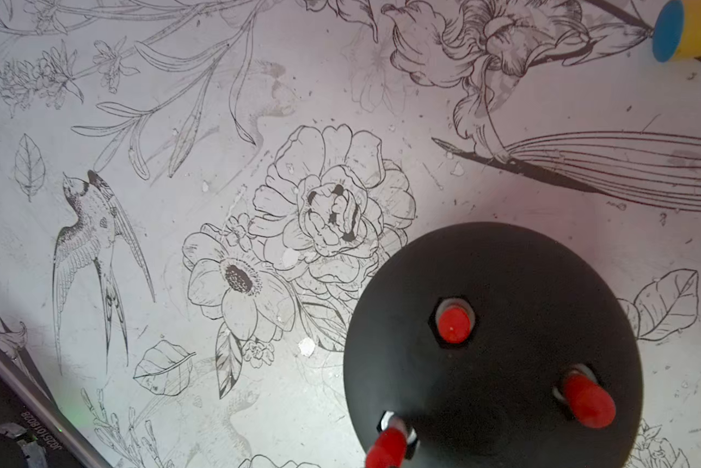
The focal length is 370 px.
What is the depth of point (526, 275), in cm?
11.9
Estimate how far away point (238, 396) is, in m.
0.264
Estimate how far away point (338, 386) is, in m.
0.244
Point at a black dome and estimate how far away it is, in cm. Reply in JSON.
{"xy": [490, 380], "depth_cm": 10.8}
